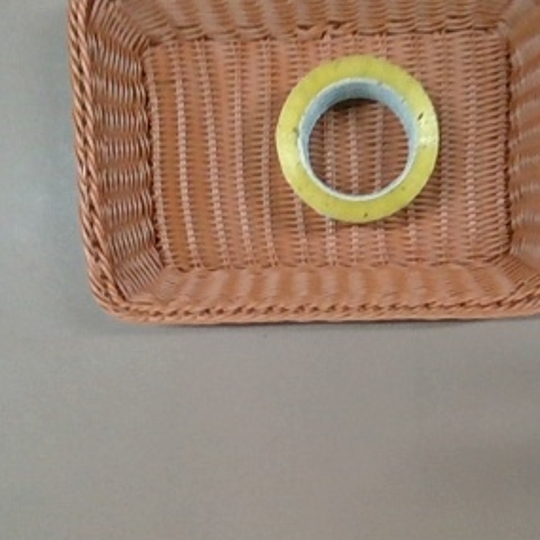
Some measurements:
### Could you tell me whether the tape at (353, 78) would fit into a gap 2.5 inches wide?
No

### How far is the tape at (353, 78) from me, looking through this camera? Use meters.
0.499 meters

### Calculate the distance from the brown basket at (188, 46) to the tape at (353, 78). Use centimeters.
13.9 centimeters

